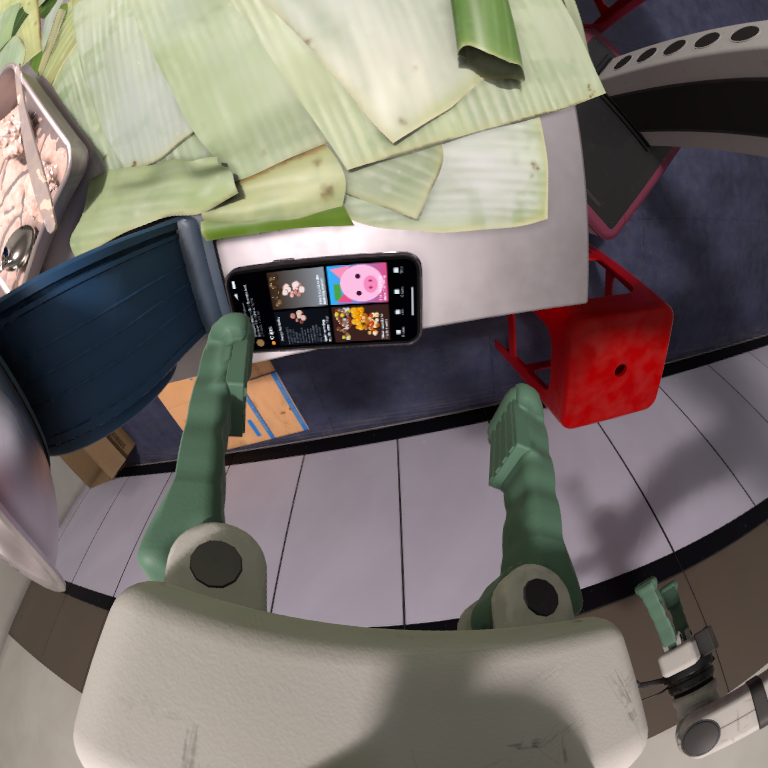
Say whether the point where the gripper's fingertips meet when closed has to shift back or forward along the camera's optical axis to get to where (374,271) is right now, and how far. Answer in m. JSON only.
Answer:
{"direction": "forward", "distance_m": 0.097}

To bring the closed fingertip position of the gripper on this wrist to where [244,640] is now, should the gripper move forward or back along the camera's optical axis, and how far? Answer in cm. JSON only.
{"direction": "back", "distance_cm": 10.5}

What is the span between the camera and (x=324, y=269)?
0.759 ft

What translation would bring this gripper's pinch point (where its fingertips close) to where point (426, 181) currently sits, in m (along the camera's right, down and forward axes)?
(0.030, -0.135, 0.069)

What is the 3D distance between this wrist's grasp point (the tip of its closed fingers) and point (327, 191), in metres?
0.15

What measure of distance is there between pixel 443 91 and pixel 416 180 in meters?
0.07

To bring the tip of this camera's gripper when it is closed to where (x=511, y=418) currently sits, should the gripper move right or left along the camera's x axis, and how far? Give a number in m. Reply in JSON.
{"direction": "right", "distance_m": 0.048}

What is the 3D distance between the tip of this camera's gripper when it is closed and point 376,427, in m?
1.14

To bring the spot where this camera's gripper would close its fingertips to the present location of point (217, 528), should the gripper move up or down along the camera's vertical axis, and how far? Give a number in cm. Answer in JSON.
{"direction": "down", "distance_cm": 2.9}

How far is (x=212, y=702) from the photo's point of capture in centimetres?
2.3

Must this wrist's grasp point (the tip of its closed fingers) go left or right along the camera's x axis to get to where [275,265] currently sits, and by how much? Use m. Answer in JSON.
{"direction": "left", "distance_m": 0.076}

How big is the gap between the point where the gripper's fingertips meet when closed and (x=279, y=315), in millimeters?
147

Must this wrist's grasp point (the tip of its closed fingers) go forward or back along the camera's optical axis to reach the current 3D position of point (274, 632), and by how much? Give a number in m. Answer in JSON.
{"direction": "back", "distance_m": 0.102}

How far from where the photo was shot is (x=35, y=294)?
0.356 ft

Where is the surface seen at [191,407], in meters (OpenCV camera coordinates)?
(-0.050, 0.006, 0.080)

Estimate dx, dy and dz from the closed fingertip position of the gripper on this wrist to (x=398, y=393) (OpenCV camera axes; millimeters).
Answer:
(51, 35, 1045)

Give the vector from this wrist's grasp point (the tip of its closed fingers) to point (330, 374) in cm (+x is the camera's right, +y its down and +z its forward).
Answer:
(-17.7, -2.9, 100.3)

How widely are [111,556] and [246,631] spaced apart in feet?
5.09

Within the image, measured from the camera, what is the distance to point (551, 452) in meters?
0.96

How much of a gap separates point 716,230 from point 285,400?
70.03 inches
